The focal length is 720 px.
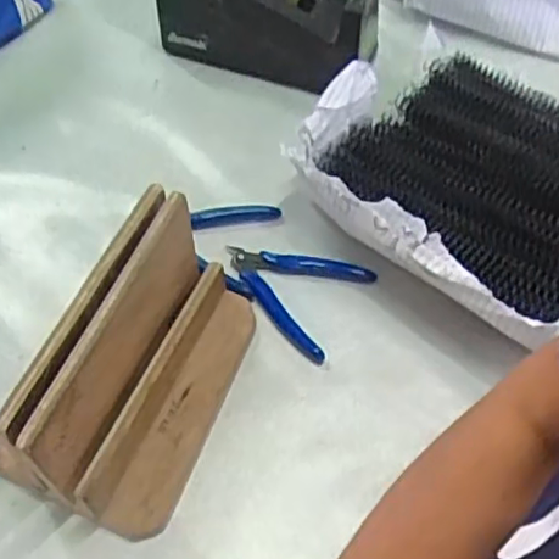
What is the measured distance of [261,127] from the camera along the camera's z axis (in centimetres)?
66.4

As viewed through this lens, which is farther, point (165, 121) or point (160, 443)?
point (165, 121)

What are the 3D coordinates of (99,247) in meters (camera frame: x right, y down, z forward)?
(-0.149, -0.026, 0.590)

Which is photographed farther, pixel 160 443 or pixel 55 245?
pixel 55 245

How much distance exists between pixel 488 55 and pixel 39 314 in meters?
0.47

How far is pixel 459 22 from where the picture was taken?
71.2cm

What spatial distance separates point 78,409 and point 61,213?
0.781 feet

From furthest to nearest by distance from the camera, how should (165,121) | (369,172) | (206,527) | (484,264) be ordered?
(165,121), (369,172), (484,264), (206,527)

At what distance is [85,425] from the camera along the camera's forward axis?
0.44 metres

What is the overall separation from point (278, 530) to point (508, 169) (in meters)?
0.34

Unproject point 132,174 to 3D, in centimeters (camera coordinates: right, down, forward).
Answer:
(-13.4, -9.4, 64.9)

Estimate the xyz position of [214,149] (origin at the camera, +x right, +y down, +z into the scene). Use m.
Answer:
(-0.060, -0.119, 0.664)

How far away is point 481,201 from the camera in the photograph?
583 mm

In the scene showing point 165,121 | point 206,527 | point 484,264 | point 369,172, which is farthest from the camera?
point 165,121

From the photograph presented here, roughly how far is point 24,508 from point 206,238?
0.25 m

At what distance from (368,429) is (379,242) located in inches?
5.29

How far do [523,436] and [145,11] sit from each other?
22.31 inches

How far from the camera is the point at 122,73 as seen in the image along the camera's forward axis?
0.70 metres

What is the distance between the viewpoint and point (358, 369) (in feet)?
1.79

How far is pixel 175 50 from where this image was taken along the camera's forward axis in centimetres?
69.3

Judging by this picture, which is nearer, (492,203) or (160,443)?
(160,443)

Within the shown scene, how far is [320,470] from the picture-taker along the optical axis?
506 millimetres

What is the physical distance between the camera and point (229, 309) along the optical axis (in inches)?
22.14
